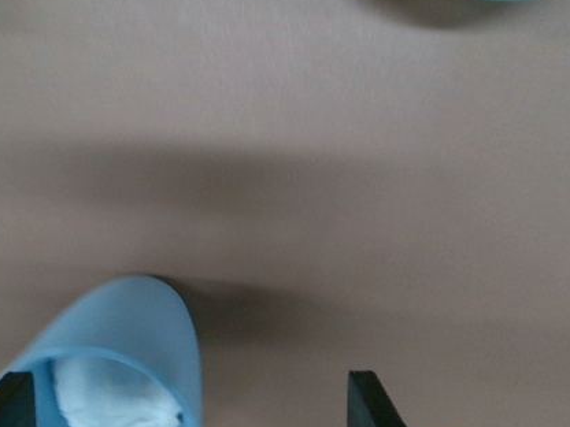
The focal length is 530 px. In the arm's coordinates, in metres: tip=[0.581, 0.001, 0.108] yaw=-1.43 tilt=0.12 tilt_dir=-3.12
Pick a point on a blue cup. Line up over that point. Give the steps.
Blue cup: pixel (132, 320)
Spot straight below the gripper: (209, 256)
Offset right in the picture ~ -0.027 m
Offset up in the picture ~ -0.001 m
Picture right, in the arm's axes = (cos(yaw), sin(yaw)) = (cos(-1.43), sin(-1.43)) = (0.140, -0.990)
Picture up, in the arm's axes = (-sin(yaw), cos(yaw)) = (0.990, 0.140)
Move = offset right * picture right + offset up * picture up = -0.027 * (0.140, -0.990) + (-0.001) * (0.990, 0.140) = (-0.005, 0.027) m
New position = tip + move = (0.581, 0.001) + (-0.005, 0.027) = (0.576, 0.028) m
Length of the move = sqrt((-0.005)**2 + 0.027**2) = 0.027 m
Lined up already (within 0.02 m)? 0.027 >= 0.02, so no
